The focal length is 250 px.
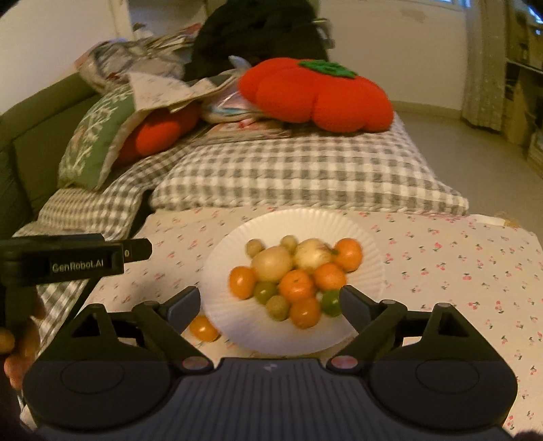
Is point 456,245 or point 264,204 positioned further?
point 264,204

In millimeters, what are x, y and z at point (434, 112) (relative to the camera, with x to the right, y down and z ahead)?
(1451, -1033, 1687)

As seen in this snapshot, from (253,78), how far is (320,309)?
483 mm

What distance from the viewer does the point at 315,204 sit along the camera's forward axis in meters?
0.41

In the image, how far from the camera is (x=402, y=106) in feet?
5.87

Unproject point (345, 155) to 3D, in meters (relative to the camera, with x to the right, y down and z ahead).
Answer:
(0.132, -0.129, 0.409)

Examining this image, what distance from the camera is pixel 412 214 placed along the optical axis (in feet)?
1.21

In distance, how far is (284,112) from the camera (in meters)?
0.45

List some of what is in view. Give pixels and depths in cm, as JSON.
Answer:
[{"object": "red tomato-shaped cushion", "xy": [316, 95], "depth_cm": 42.5}, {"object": "white paper plate", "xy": [367, 244], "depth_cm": 28.5}, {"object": "flowered sheet", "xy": [441, 271], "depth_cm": 28.0}, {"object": "single orange", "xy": [204, 328], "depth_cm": 25.7}, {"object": "checked pillow", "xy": [305, 176], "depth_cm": 41.0}]

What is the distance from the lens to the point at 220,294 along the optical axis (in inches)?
11.03

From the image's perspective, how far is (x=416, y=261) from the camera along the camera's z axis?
11.93 inches

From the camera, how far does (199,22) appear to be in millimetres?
1540

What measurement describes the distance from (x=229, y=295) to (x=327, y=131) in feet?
1.31

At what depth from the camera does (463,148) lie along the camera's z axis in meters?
1.26

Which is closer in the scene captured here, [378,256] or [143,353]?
[143,353]

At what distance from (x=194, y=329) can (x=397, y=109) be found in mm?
2290

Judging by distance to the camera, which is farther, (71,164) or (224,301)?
(71,164)

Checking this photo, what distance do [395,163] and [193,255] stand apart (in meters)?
0.37
